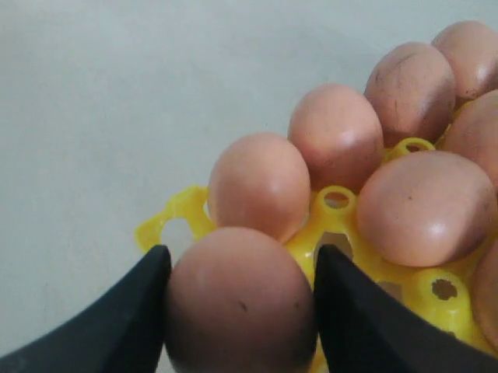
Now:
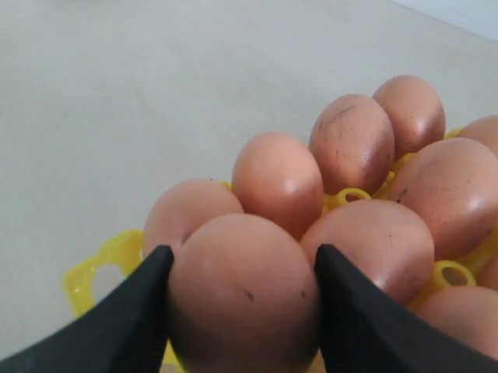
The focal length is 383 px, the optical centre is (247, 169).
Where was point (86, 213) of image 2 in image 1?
[150, 175]
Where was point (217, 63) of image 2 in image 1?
[262, 27]
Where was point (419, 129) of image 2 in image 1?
[481, 76]
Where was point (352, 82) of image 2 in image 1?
[404, 37]
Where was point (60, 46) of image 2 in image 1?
[110, 21]
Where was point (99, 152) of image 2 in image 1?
[156, 119]
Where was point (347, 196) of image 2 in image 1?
[407, 146]
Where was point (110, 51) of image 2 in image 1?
[157, 23]
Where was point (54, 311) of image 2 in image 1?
[130, 261]
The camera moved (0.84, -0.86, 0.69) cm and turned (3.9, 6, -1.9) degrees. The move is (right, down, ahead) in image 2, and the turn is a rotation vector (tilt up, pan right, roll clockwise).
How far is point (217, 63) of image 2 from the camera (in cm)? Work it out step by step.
Same point in image 1: (262, 27)
Lens distortion: small
Without the rotation = (262, 27) rotated by (-3.9, -6, 1.9) degrees = (226, 56)
Shift in x = 226 − 217 = 9 px, too small to triangulate
Depth by eye ≈ 37.5 cm
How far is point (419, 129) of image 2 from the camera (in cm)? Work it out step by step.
Same point in image 1: (481, 76)
Lens distortion: small
Without the rotation = (481, 76) rotated by (-3.9, -6, 1.9) degrees = (429, 114)
Shift in y = 114 − 129 = -15 px
Pixels from centre = 114 − 169 = -55 px
Depth = (focal length × move down − pixels from centre × move ahead) ÷ shift = (383 × (-0.86) − (-55) × 0.69) ÷ (-15) = (-329.38 − (-37.95)) ÷ (-15) = -291.43 ÷ (-15) = 19.4 cm
